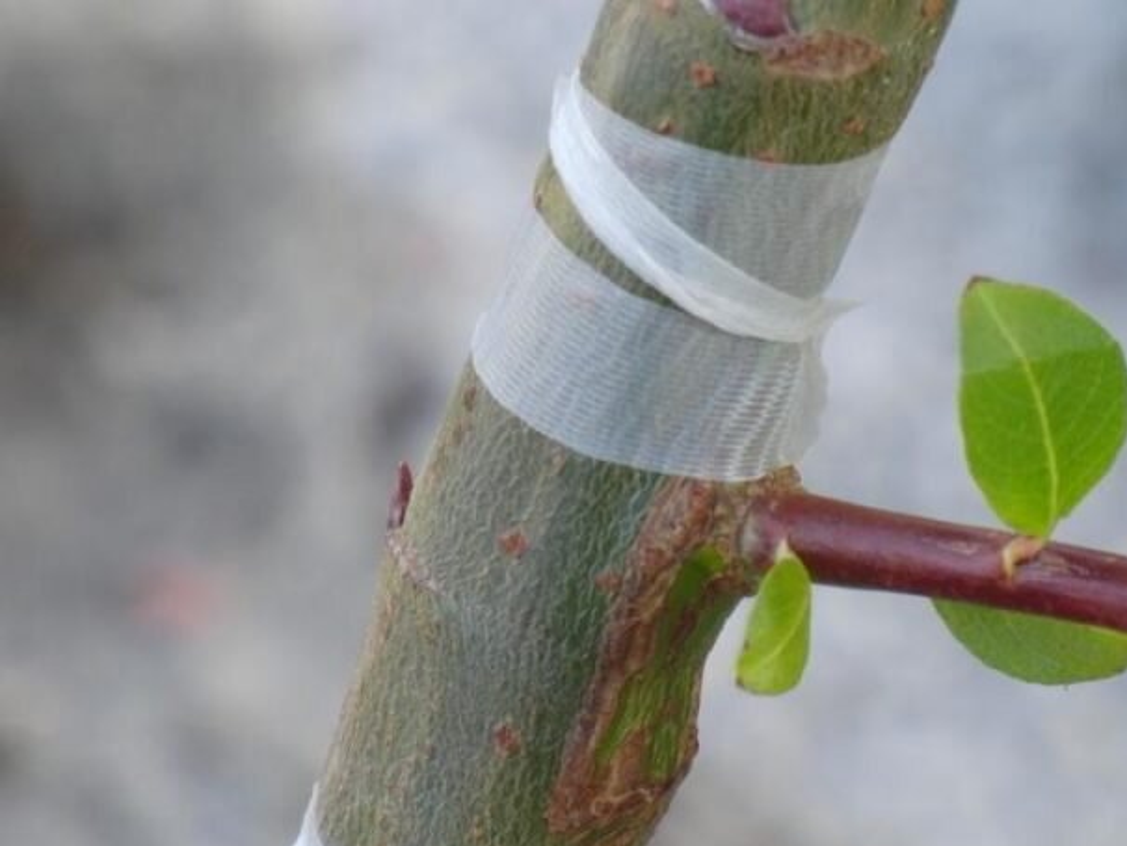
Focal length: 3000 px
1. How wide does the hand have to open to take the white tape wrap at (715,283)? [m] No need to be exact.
about 0.02 m
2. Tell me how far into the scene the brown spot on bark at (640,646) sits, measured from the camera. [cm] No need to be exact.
about 18 cm
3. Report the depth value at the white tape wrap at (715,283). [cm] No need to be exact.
about 17 cm
